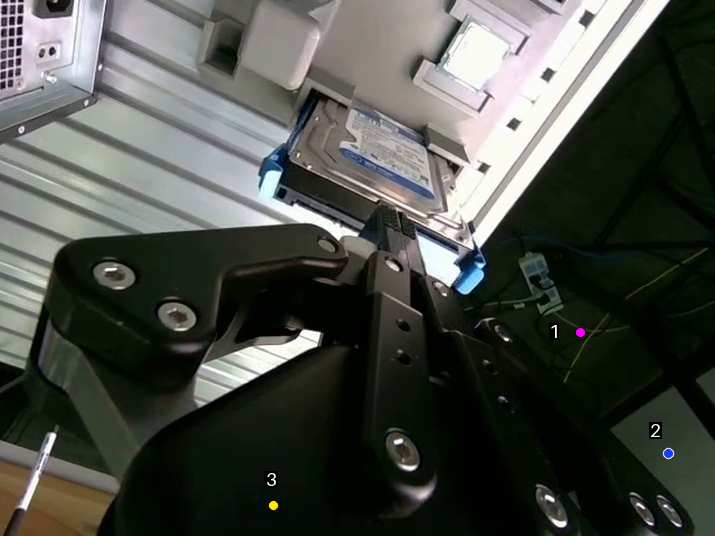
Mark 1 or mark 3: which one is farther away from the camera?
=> Mark 1.
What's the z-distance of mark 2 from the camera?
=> Around 1.47m.
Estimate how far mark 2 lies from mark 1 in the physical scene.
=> Around 0.51m.
